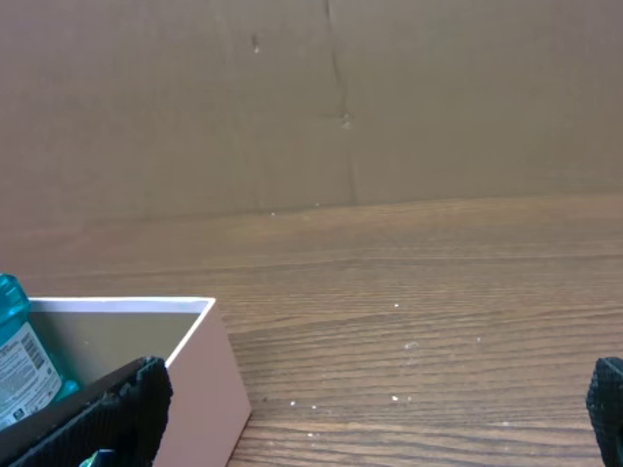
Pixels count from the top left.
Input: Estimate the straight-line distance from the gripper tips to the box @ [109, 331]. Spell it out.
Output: twenty-eight centimetres
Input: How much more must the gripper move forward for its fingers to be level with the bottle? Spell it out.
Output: thirteen centimetres
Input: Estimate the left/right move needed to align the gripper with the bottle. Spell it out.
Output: twenty-three centimetres to the left
